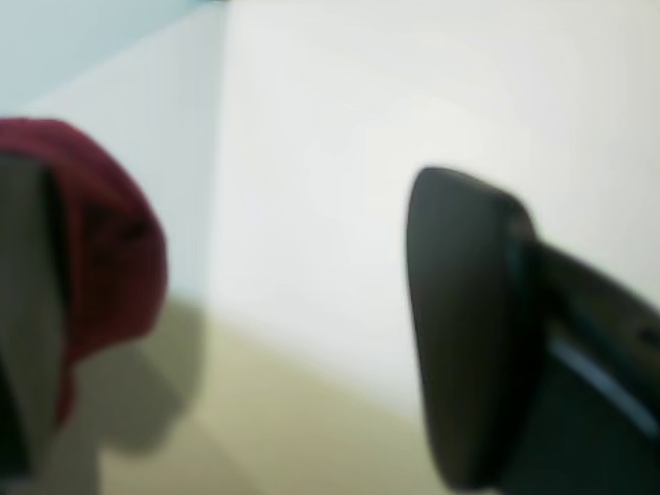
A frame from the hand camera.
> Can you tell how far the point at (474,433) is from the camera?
about 9.3 centimeters
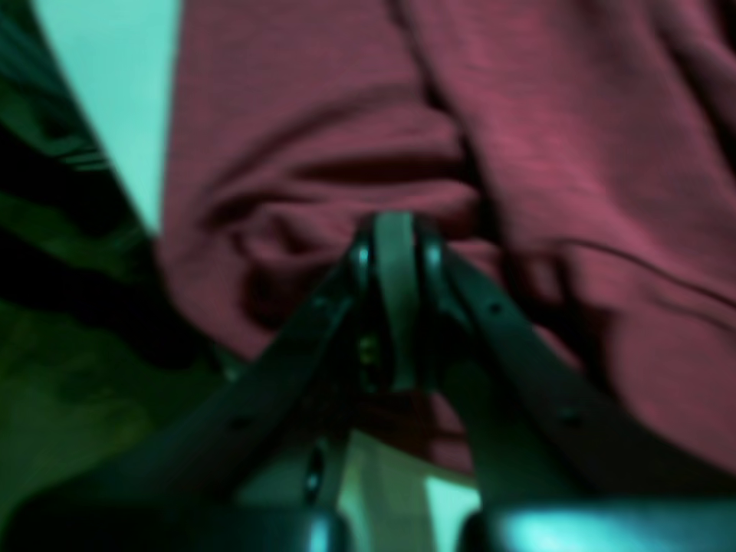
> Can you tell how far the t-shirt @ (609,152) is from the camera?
about 14.6 centimeters
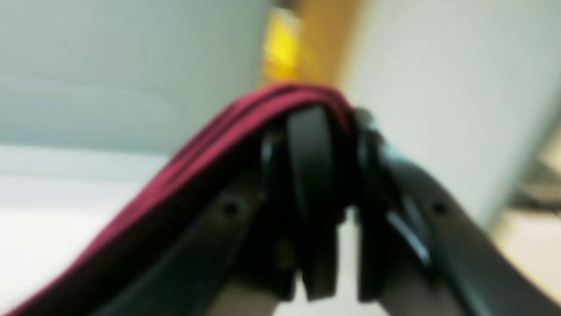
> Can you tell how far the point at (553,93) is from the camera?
about 27.8 centimeters
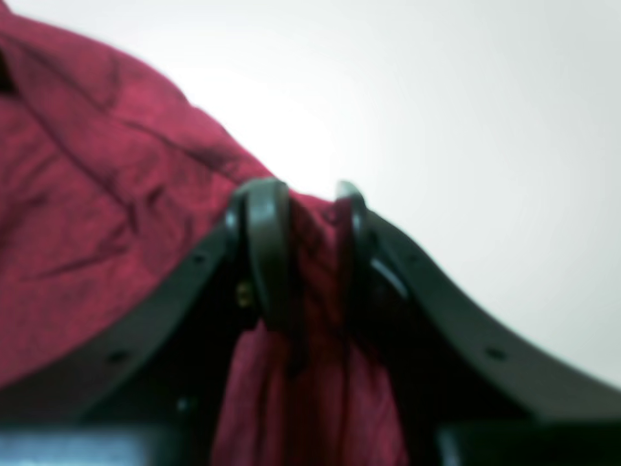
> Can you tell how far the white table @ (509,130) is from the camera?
about 13.6 centimeters
